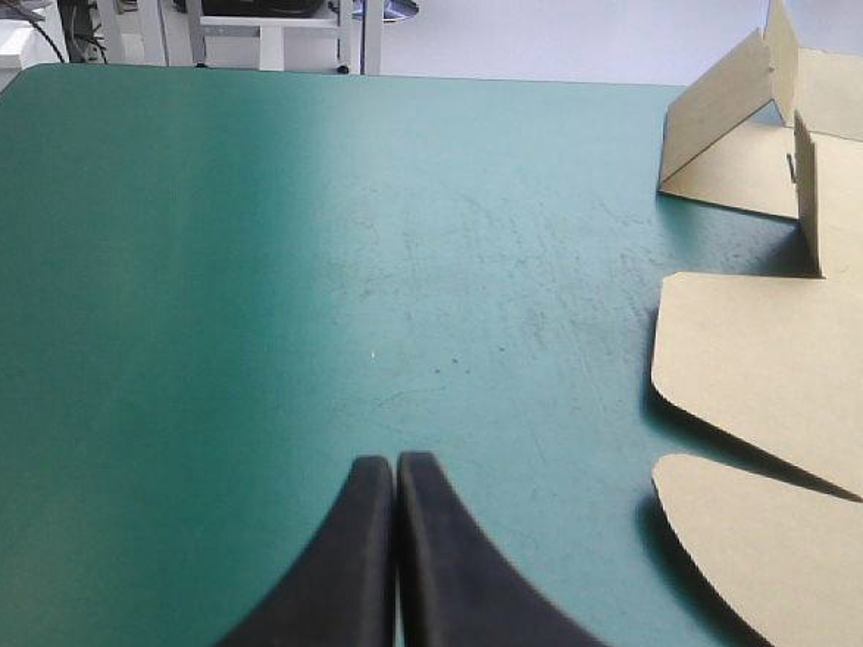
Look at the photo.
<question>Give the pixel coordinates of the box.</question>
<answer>(760, 369)</answer>
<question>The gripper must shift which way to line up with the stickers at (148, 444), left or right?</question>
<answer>not in the image</answer>
